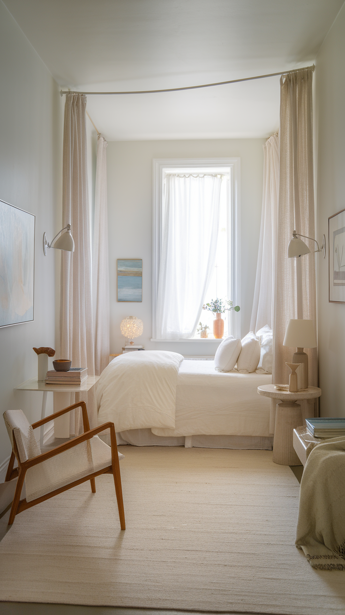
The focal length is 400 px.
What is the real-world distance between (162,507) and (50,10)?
332cm

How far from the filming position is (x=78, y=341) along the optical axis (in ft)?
12.1

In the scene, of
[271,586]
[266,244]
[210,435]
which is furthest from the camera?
[266,244]

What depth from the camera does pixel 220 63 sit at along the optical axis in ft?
11.1

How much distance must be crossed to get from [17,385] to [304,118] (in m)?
3.05

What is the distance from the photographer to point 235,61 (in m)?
3.37

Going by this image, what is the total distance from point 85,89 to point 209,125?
1.55 m

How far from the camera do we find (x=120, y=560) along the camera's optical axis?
1937mm

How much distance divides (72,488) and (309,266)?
95.1 inches

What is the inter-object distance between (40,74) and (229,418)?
3.25 meters

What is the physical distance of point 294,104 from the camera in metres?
3.28

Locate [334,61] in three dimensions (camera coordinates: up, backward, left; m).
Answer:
(1.76, -2.89, -1.16)

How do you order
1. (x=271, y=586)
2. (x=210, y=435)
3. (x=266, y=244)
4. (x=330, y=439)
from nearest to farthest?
(x=271, y=586) < (x=330, y=439) < (x=210, y=435) < (x=266, y=244)

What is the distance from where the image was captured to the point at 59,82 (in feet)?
12.2

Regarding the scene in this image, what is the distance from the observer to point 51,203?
363 cm

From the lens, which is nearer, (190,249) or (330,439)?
(330,439)

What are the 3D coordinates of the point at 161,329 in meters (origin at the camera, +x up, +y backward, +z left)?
(-0.29, -5.30, 0.15)

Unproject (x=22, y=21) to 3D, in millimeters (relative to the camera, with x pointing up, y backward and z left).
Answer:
(2026, -2867, 1065)

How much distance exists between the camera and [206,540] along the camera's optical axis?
2.11m

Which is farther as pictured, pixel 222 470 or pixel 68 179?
pixel 68 179

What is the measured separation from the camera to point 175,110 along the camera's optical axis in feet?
14.2

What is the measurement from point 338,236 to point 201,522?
2.03 metres

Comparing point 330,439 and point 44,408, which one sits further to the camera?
point 44,408
